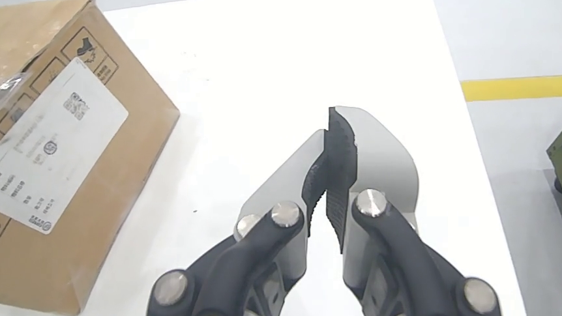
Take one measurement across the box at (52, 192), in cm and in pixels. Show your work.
True size ≈ 27.0 cm
Edges: (52, 1), (52, 311)
Size in the image = 311 - 1 = 310 px
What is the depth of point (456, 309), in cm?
6.4
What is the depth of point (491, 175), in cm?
92.7
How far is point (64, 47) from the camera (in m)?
0.254
